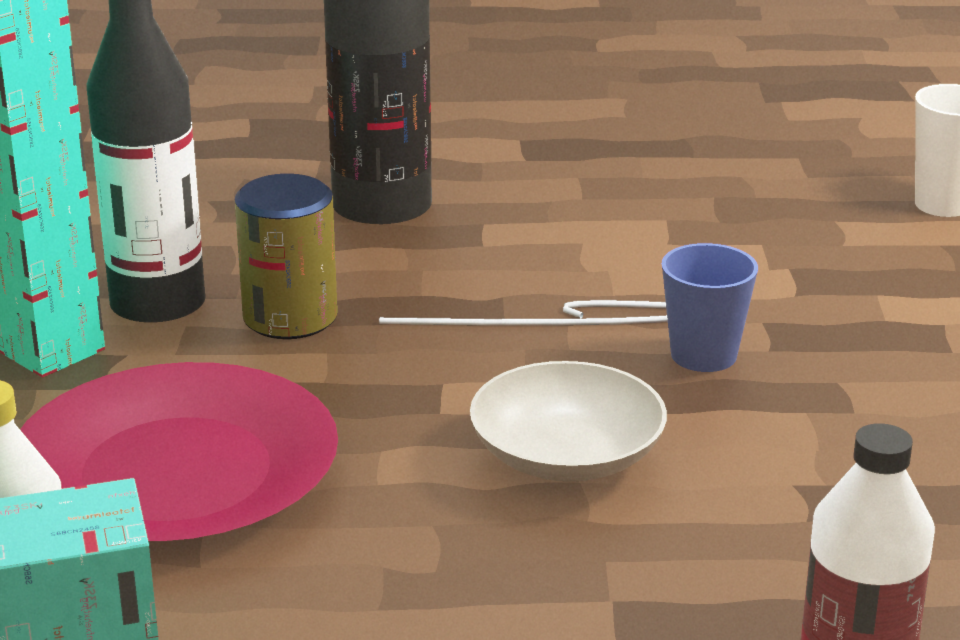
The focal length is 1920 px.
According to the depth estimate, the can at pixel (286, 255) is 144 cm from the camera.
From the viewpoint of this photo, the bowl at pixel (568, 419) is 137 cm away.
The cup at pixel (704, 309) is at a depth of 140 cm.
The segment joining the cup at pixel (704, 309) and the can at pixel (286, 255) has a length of 31 cm.
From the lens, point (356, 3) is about 156 cm away.
